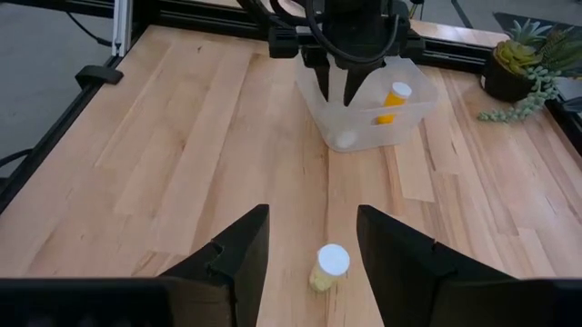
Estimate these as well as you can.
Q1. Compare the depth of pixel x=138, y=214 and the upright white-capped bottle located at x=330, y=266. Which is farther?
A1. pixel x=138, y=214

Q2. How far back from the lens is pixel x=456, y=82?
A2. 20.8 inches

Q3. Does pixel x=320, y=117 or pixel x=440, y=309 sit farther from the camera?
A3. pixel x=320, y=117

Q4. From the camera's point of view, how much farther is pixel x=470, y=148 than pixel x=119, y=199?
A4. 4.3 inches

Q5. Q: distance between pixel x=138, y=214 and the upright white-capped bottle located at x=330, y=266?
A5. 8.2 inches

